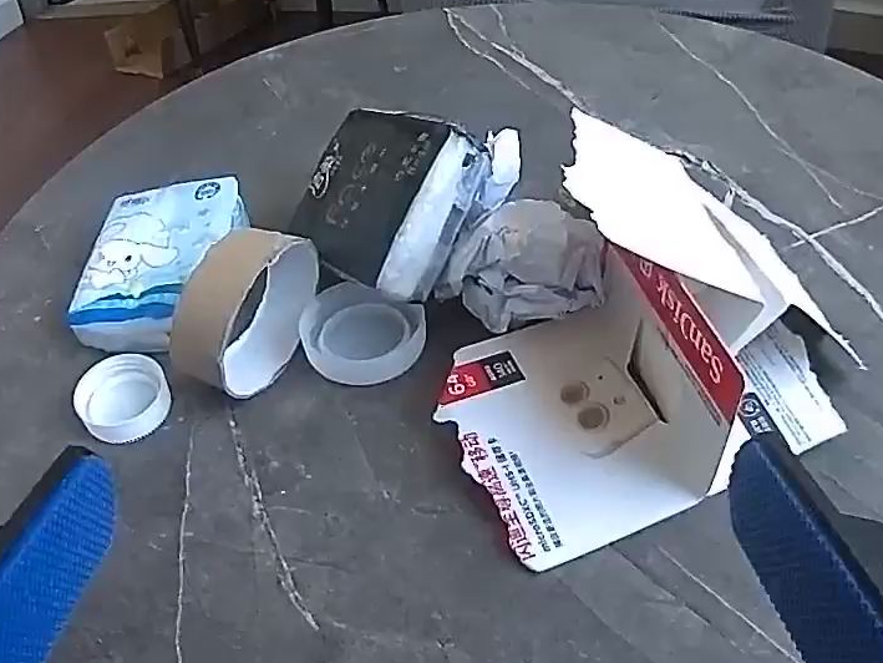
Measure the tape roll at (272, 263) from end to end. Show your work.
Physical size ≈ 4.9 cm
Edges: (215, 387), (270, 232)
Size in the image = √((270 - 215)² + (387 - 232)²) = 164 px
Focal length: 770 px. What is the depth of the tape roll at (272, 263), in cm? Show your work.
Distance from the camera = focal length · physical size / size in the image = 770 · 4.9 / 164 = 23.0 cm
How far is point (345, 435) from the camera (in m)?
0.217
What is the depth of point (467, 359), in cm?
22.5
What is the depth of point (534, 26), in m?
0.445
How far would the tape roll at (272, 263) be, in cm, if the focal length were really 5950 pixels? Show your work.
Distance from the camera = focal length · physical size / size in the image = 5950 · 4.9 / 164 = 177.8 cm
